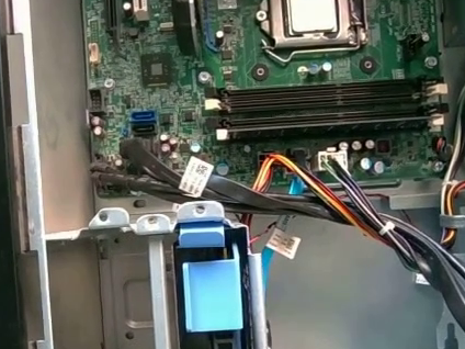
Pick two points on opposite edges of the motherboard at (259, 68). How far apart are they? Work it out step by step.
Physical span ≈ 24.4 cm
Endpoints: (88, 68), (440, 68)
Span in the image = 440 − 88 = 352 px
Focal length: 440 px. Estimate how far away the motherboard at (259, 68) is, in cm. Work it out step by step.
Distance from the camera = focal length × physical span ÷ span in the image = 440 × 24.4 ÷ 352 = 30.5 cm
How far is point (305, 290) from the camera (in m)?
0.321
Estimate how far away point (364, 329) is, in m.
0.321
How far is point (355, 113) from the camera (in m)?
0.290
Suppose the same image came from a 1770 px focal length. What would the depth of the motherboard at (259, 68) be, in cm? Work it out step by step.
Distance from the camera = focal length × physical span ÷ span in the image = 1770 × 24.4 ÷ 352 = 122.7 cm
